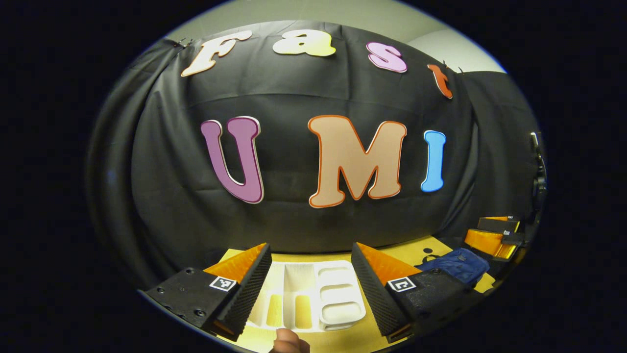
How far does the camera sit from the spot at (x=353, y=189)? It's about 446 millimetres away.
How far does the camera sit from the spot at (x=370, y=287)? It's about 79 millimetres away.
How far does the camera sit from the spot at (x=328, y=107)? It's about 387 millimetres away.
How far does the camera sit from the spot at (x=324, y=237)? It's about 512 millimetres away.
